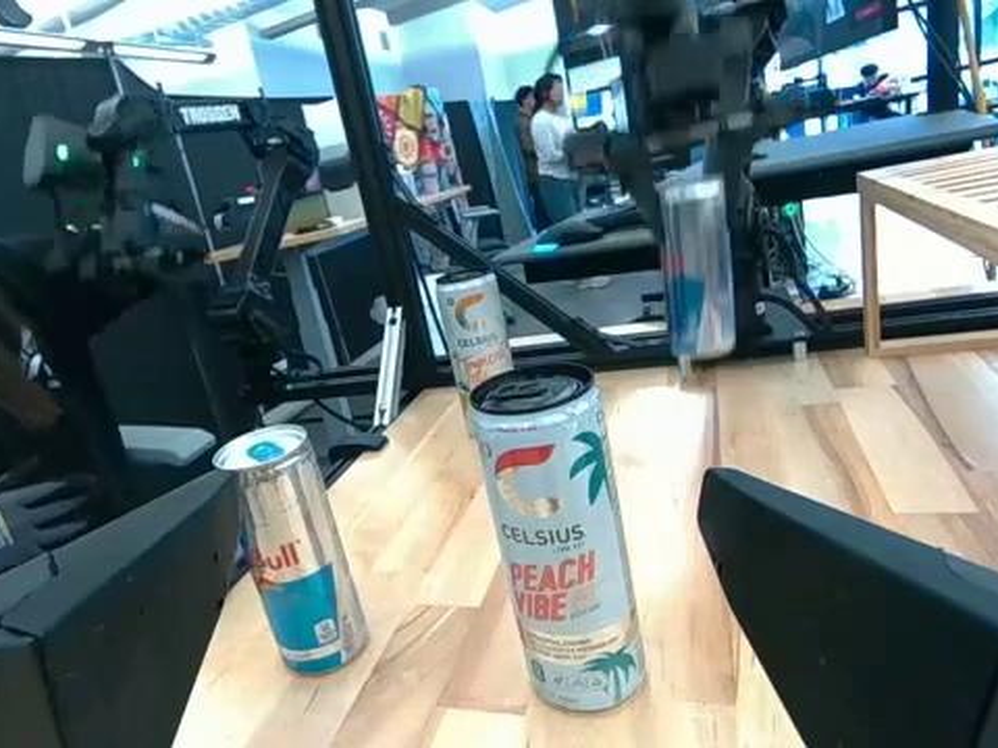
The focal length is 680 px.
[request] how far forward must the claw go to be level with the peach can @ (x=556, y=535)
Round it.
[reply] approx. 0.15 m
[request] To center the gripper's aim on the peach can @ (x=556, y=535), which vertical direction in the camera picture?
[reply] down
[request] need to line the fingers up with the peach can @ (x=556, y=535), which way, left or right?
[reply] right
